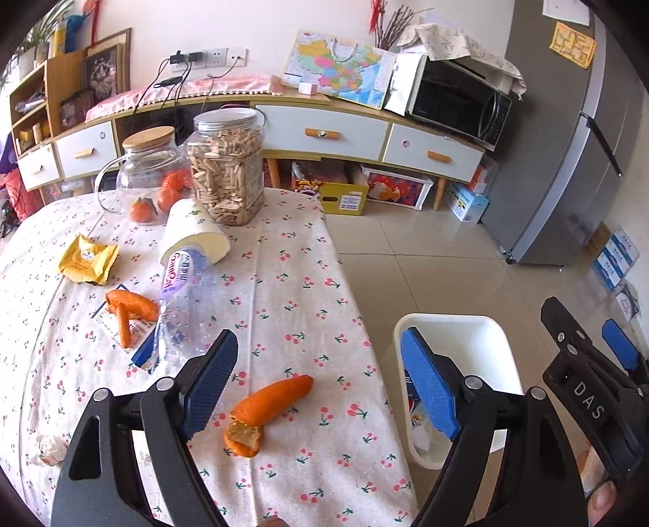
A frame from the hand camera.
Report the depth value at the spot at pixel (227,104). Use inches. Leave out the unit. 25.1
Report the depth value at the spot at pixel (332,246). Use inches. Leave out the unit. 13.5
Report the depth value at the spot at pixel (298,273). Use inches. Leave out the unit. 11.6
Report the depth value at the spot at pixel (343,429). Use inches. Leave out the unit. 7.1
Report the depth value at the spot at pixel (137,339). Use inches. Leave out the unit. 7.2
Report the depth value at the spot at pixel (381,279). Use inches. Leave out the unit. 29.5
